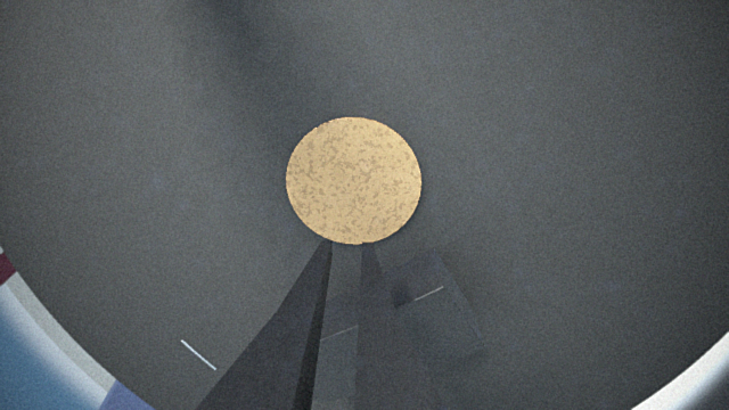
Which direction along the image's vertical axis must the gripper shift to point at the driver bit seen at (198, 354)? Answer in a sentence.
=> To face the driver bit seen at (198, 354) head-on, the arm should shift in its camera frame down.
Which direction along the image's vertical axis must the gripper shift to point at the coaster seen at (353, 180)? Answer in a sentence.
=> To face the coaster seen at (353, 180) head-on, the arm should shift in its camera frame up.
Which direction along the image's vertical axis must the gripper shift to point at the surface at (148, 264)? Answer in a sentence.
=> To face the surface at (148, 264) head-on, the arm should shift in its camera frame down.
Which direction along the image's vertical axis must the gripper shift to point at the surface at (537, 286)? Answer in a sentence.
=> To face the surface at (537, 286) head-on, the arm should shift in its camera frame down.
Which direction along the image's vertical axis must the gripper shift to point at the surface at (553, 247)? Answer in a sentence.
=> To face the surface at (553, 247) head-on, the arm should shift in its camera frame down.
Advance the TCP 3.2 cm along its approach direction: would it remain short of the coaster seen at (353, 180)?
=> Yes
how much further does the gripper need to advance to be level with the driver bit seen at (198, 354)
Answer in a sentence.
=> Along where the gripper points, the separation between its tips and the driver bit seen at (198, 354) is 5.5 cm.
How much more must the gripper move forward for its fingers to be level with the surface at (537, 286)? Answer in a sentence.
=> Looking down the gripper's axis, the fingertips are behind the surface at (537, 286) by 5.4 cm.
